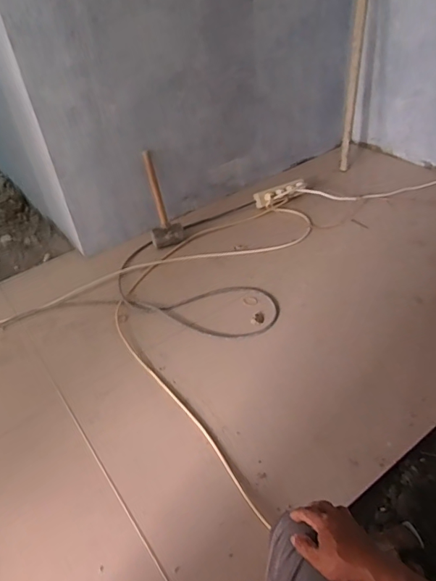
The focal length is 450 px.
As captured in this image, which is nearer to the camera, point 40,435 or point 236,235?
point 40,435

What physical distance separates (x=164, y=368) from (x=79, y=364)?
0.717 ft

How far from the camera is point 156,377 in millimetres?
1087

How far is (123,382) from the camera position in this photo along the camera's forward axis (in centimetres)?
107.9

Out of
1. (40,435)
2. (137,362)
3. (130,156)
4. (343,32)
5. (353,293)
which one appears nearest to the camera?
(40,435)

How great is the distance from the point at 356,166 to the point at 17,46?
53.58 inches

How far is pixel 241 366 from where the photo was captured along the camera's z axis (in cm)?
107.3

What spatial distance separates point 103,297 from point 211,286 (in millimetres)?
317

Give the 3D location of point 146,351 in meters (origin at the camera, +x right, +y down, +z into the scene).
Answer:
(-0.182, 0.156, 1.148)

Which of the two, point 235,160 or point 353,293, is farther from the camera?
point 235,160

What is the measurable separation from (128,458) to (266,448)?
0.944 ft

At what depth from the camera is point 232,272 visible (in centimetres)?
139.0

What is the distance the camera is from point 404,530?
0.761 m

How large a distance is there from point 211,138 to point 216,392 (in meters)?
0.940

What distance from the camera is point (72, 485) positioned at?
0.904 m

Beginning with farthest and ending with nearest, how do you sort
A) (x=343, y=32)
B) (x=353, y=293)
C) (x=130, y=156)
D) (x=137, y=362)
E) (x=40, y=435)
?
(x=343, y=32), (x=130, y=156), (x=353, y=293), (x=137, y=362), (x=40, y=435)

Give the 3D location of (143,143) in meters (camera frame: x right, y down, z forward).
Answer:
(-0.235, -0.461, 1.411)

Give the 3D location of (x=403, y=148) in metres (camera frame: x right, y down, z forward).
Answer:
(0.752, -0.573, 1.824)

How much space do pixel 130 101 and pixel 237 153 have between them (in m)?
0.482

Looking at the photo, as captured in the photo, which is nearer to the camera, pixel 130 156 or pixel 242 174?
pixel 130 156

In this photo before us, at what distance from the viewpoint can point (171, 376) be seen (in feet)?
3.570

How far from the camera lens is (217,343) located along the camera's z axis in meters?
1.139

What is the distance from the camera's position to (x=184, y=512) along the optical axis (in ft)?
2.764
